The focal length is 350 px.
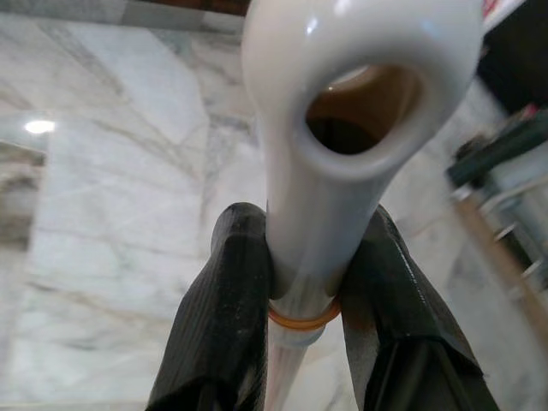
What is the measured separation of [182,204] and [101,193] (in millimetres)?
191

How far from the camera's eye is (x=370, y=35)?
2.55 inches

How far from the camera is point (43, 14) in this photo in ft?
2.972

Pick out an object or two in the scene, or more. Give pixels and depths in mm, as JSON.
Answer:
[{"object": "broom handle", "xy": [300, 231], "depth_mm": 68}]

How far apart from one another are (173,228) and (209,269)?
832 mm

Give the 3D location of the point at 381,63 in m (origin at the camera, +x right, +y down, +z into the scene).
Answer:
(0.021, -0.028, 0.070)

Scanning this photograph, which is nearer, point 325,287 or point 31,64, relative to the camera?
point 325,287

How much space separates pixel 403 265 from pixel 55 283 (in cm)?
78.7

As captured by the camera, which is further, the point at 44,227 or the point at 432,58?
the point at 44,227

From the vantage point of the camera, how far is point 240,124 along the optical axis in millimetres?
1162

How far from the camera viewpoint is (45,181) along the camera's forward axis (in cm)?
76.2

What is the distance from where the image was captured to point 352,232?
0.068 m

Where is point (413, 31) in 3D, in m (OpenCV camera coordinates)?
(0.026, -0.032, 0.064)

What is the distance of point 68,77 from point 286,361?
994 millimetres

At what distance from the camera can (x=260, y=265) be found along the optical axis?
0.068 meters

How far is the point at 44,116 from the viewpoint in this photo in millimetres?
806

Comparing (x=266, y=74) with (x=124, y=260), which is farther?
(x=124, y=260)

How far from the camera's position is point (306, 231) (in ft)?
0.220
